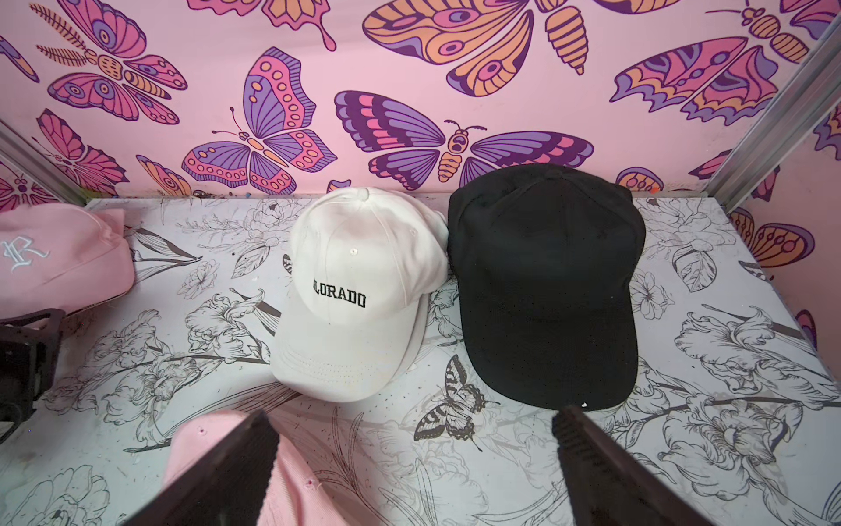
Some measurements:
For alignment with the black cap at pixel x=547, y=229, would you move the gripper left or right? Confirmed: right.
Alignment to the pink cap at pixel x=296, y=505, two components please: lateral and vertical. Shift it 0.094 m left and 0.180 m down.
Tell me how much farther the gripper must advance to line up with the black cap at pixel x=547, y=229. That'd be 0.186 m.
